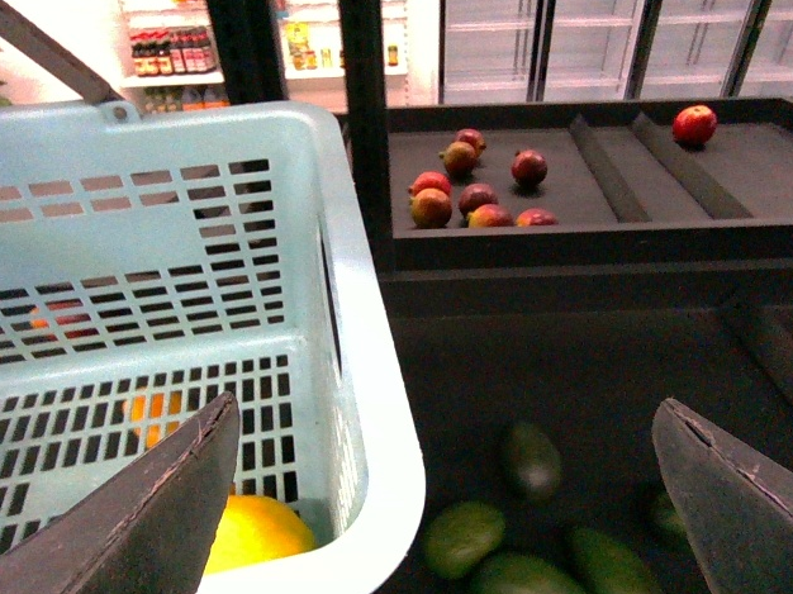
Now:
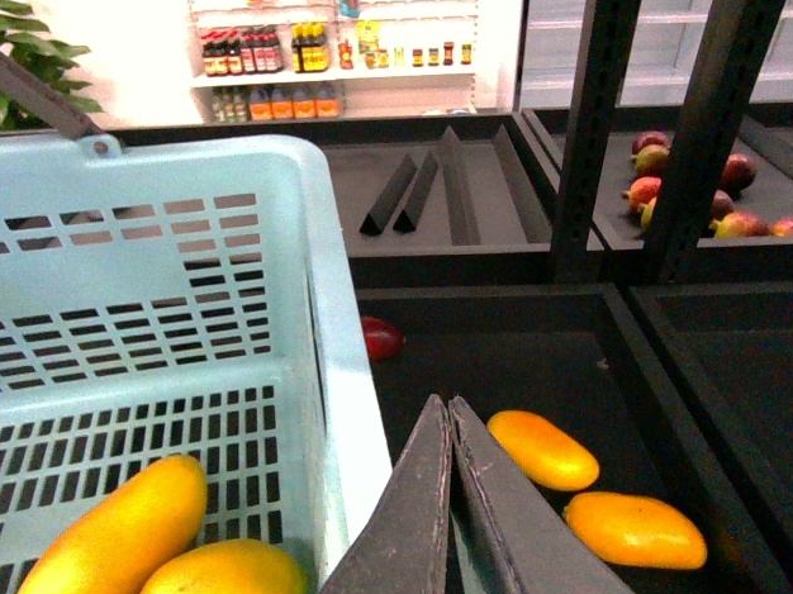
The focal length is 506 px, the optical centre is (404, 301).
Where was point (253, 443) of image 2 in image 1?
[269, 409]
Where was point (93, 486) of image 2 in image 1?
[114, 450]
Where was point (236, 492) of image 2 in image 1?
[252, 453]
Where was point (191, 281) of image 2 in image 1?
[207, 249]
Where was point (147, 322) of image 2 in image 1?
[165, 290]
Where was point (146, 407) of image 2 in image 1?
[164, 375]
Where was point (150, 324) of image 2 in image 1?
[167, 293]
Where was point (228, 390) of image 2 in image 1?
[243, 359]
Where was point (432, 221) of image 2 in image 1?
hidden
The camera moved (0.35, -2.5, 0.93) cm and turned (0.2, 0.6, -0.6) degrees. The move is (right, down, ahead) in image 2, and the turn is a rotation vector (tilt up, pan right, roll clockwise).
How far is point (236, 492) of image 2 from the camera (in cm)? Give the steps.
Match in image 1: (252, 453)
Lens distortion: small
With the camera's turn undone = (252, 453) rotated by (-0.2, -0.6, 0.6) degrees = (244, 454)
Disparity in y = 454 - 492 = -38 px
Pixels from centre = 454 - 301 = 153 px
Depth = (focal length * move down - pixels from centre * move ahead) / disparity = (506 * (-2.5) - 153 * 0.93) / (-38) = (-1265 - 142.29) / (-38) = -1407.29 / (-38) = 37.0 cm
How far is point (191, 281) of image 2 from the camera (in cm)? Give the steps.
Match in image 1: (207, 249)
Lens distortion: small
With the camera's turn undone = (207, 249) rotated by (-0.2, -0.6, 0.6) degrees = (201, 248)
Disparity in y = 248 - 281 = -33 px
Pixels from centre = 248 - 301 = -53 px
Depth = (focal length * move down - pixels from centre * move ahead) / disparity = (506 * (-2.5) - (-53) * 0.93) / (-33) = (-1265 - (-49.29)) / (-33) = -1215.71 / (-33) = 36.8 cm
